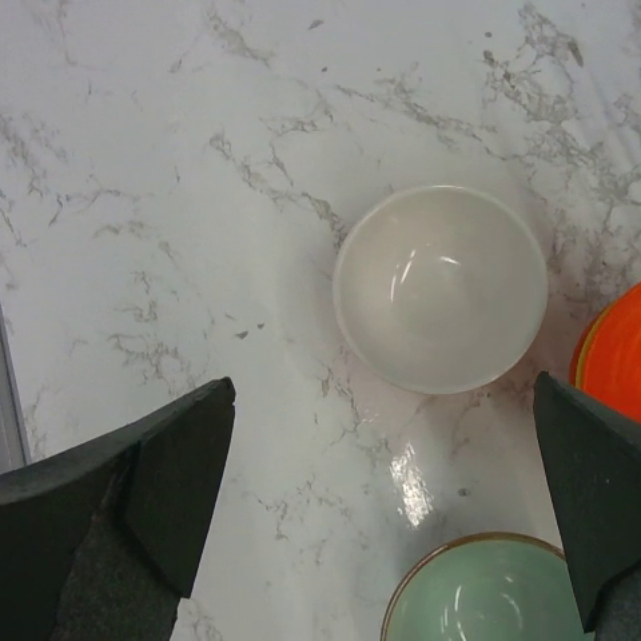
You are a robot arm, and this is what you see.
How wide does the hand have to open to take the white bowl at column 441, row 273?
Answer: Approx. 11.6 cm.
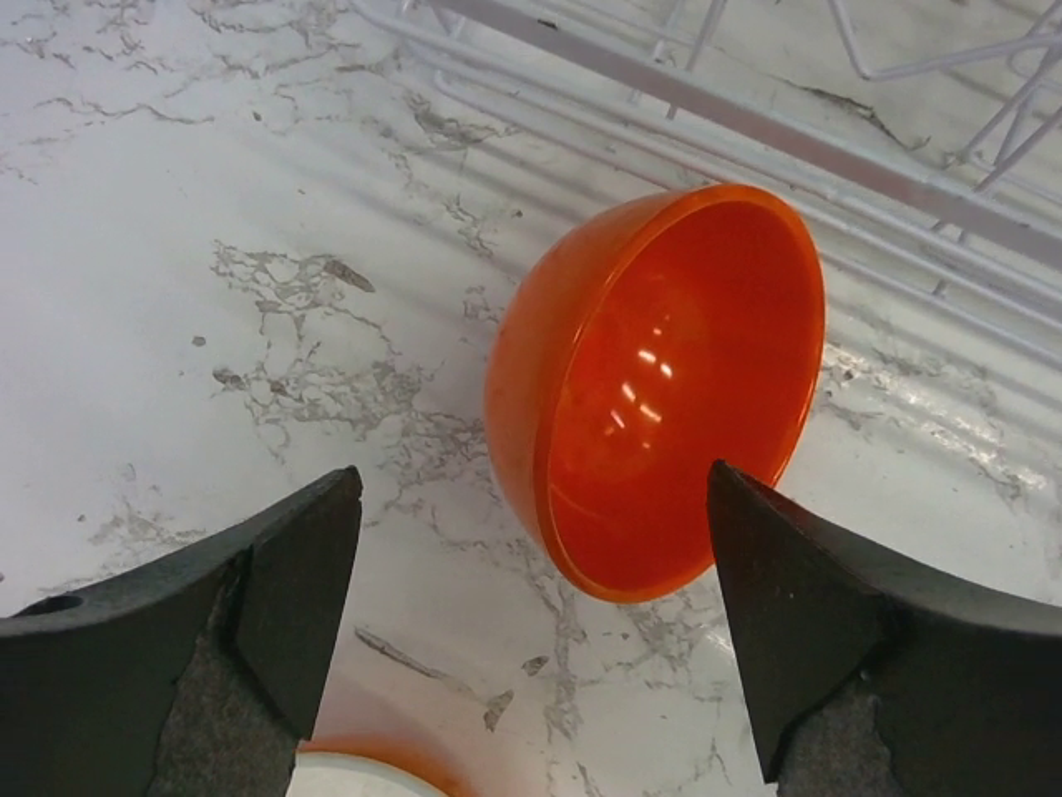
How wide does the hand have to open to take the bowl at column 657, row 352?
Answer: Approx. 10.0 cm.
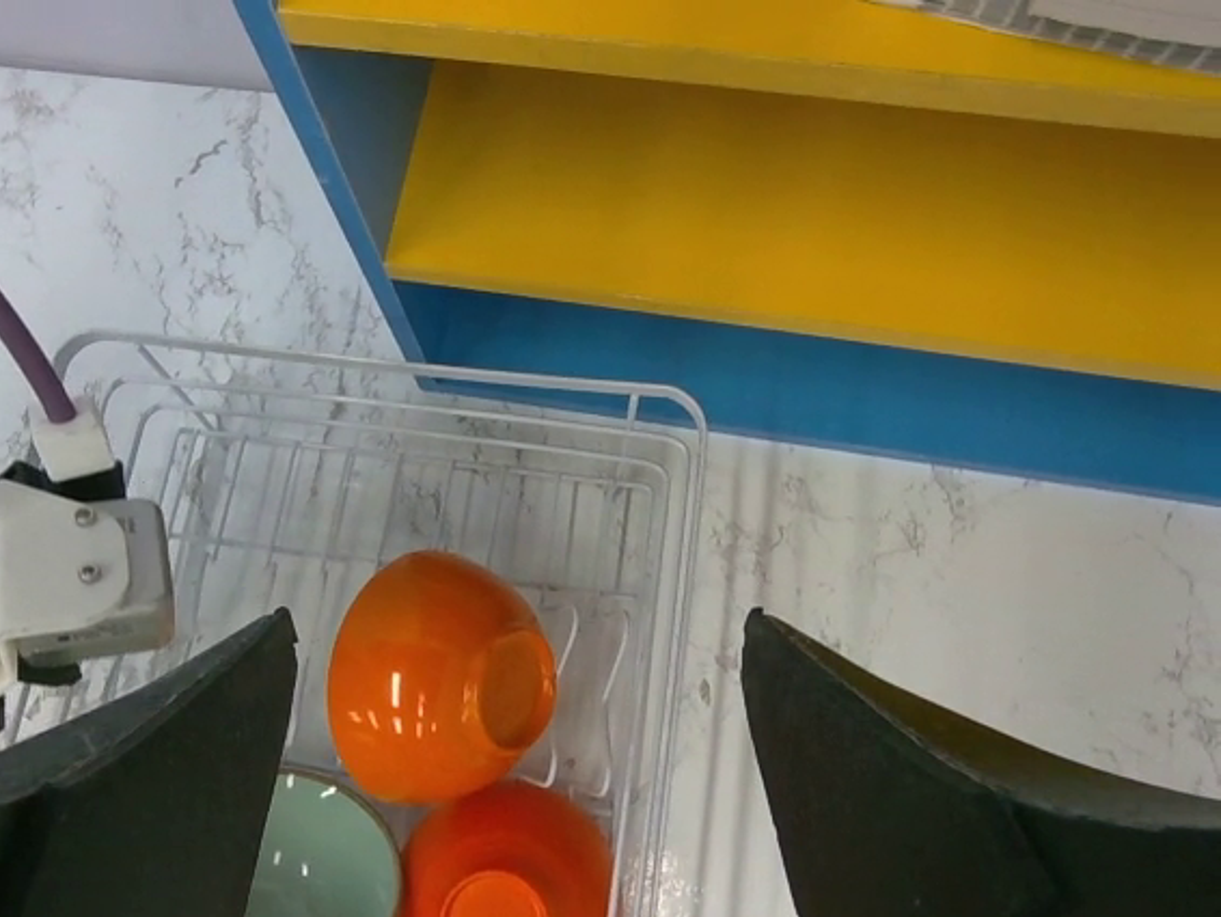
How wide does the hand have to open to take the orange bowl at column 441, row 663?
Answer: Approx. 9.8 cm.
